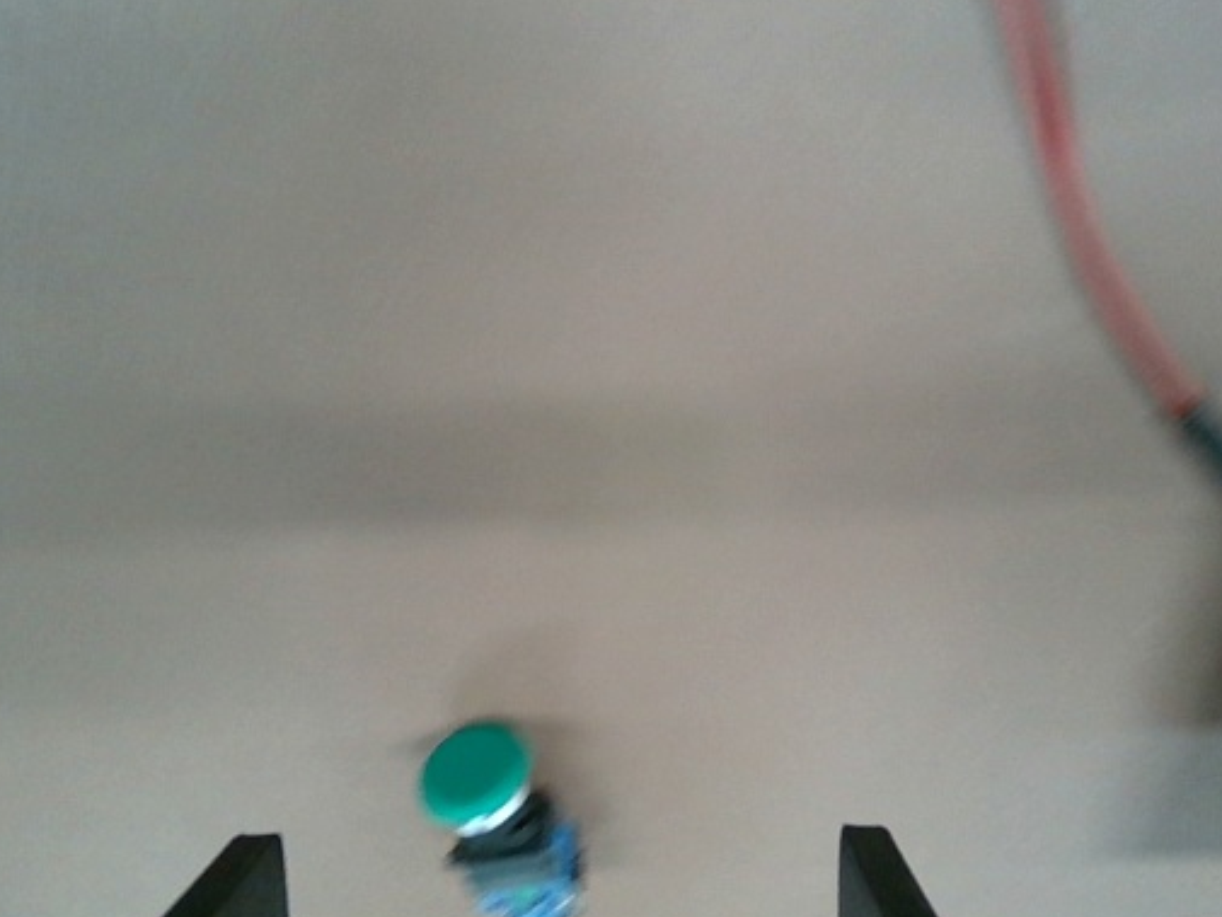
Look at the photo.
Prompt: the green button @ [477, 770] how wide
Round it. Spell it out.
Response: Four centimetres

